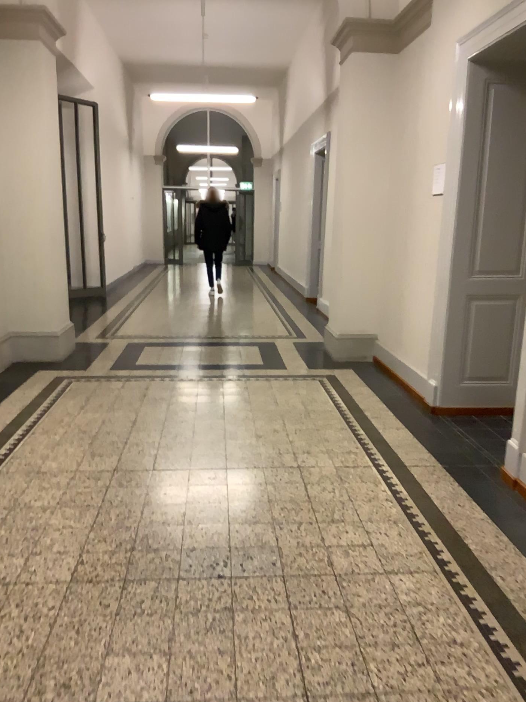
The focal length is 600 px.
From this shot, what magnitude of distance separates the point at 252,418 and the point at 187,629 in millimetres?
2143

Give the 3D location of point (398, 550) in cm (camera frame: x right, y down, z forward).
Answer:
(56, 82, 247)

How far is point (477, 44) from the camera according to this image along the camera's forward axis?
355 cm

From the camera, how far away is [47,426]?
12.4ft

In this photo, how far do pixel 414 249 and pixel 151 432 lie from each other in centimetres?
252

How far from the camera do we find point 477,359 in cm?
423

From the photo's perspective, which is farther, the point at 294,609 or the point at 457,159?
the point at 457,159

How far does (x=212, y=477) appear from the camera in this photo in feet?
10.3

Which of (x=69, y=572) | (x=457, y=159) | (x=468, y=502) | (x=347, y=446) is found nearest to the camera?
(x=69, y=572)

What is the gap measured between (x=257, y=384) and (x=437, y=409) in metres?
1.42

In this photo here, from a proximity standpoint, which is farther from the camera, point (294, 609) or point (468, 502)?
point (468, 502)

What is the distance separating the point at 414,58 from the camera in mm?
4905

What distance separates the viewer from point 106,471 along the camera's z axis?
3155mm

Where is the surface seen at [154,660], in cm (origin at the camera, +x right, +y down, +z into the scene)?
(-33, 95, 184)

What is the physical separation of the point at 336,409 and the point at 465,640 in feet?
7.78

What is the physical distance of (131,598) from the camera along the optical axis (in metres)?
2.14

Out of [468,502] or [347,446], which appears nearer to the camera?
[468,502]

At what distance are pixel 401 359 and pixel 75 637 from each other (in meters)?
3.58

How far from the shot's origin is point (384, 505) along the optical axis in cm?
286

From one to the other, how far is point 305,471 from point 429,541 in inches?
33.9

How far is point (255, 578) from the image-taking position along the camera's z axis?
2.27m

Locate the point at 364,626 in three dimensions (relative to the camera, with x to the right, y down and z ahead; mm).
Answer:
(341, 922, 2014)

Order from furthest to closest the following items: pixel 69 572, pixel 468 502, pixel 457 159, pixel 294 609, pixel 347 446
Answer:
1. pixel 457 159
2. pixel 347 446
3. pixel 468 502
4. pixel 69 572
5. pixel 294 609
